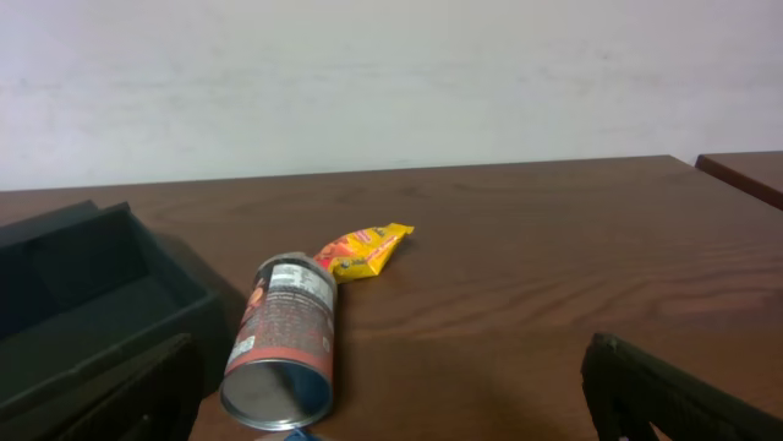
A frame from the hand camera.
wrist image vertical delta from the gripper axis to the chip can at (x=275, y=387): down: 11.5cm
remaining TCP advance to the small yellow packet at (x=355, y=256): 25.5cm
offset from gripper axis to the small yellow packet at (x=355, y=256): left: 3.2cm, down: 11.7cm
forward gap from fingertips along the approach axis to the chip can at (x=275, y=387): 9.7cm
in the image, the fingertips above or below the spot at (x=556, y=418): above
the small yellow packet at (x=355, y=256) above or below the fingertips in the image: above
